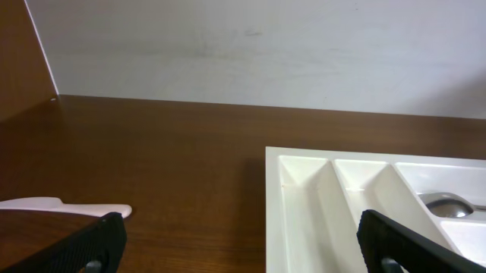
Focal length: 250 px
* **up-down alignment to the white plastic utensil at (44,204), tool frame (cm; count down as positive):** +15
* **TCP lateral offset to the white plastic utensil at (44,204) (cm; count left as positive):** +26
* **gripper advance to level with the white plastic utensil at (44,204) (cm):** 18
